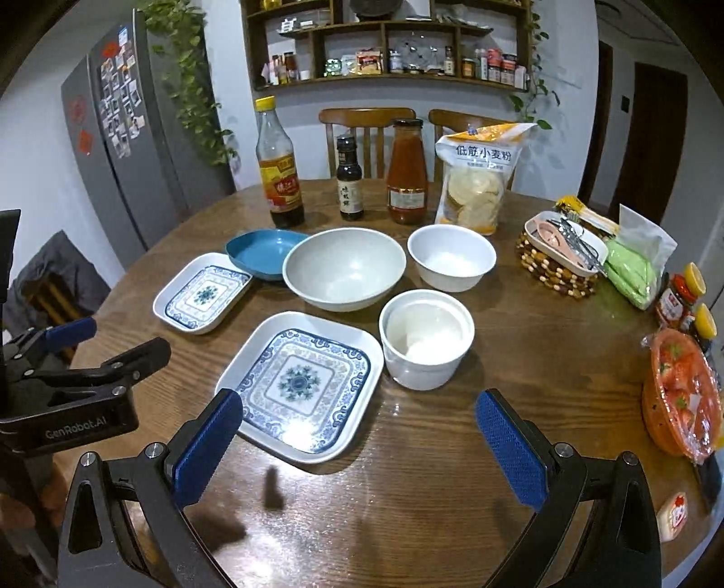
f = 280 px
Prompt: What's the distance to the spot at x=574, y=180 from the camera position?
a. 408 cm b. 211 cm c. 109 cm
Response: c

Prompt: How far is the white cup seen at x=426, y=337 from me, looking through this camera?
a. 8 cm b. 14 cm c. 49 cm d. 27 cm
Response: d

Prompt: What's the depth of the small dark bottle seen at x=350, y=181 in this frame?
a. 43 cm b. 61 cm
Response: a

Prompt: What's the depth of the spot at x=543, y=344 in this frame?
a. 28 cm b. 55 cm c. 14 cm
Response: a

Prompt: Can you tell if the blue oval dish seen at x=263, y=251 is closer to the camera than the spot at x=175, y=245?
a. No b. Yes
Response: b

